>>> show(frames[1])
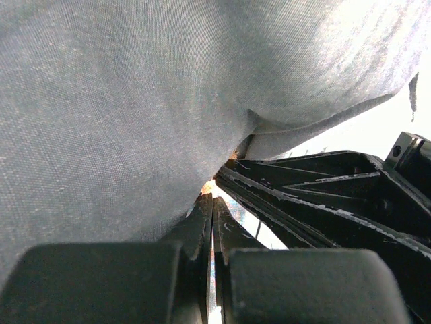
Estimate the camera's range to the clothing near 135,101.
Maybe 3.6 in.
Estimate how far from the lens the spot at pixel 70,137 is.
About 2.9 in from the camera.
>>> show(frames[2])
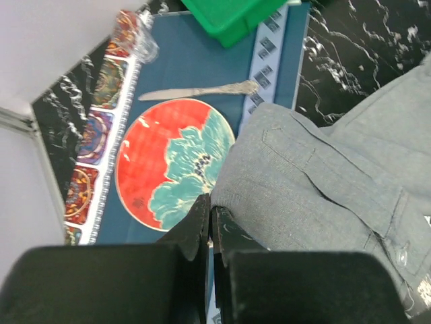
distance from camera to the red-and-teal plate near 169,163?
17.4 in, roughly.
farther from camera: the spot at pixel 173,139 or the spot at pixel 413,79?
Looks like the spot at pixel 173,139.
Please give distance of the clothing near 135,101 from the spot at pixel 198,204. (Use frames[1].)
They're about 2.3 in apart.
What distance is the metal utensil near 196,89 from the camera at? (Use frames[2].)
That's 18.4 in.
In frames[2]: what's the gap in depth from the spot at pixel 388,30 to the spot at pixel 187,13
My estimate is 5.2 in.
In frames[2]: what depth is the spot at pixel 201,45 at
It's about 19.2 in away.
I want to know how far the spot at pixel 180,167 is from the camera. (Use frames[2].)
17.1 in, roughly.
